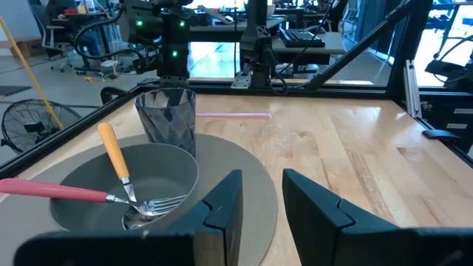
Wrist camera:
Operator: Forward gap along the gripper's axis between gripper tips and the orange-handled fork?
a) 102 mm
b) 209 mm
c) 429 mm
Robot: b
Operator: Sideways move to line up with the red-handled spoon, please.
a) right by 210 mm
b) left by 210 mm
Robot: b
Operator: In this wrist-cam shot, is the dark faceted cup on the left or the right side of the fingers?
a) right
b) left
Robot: b
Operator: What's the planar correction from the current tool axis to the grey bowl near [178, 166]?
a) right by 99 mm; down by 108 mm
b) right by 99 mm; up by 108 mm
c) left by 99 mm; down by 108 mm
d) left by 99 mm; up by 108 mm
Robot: c
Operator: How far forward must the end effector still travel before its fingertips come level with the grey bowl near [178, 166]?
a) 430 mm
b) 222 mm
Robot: b
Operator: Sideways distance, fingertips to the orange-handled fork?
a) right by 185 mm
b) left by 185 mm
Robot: b
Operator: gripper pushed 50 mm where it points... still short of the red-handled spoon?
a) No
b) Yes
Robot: b
